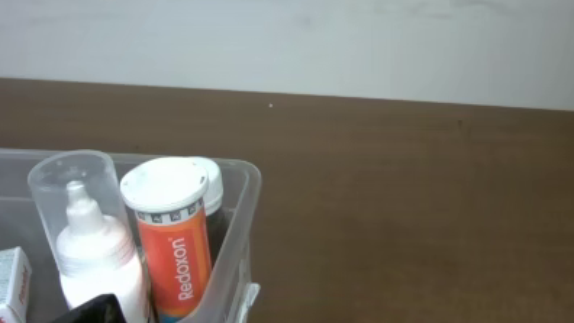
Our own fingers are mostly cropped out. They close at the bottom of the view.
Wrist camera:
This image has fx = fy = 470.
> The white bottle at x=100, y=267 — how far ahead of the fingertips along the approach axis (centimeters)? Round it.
Approx. 8 cm.
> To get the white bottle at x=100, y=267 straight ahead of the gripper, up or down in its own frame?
Down.
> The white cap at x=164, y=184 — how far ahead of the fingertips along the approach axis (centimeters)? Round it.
Approx. 10 cm.
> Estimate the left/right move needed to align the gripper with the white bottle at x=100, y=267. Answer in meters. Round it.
0.10 m to the left.
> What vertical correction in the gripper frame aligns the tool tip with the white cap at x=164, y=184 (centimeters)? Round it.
2 cm down.
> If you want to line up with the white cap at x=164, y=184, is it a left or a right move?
left
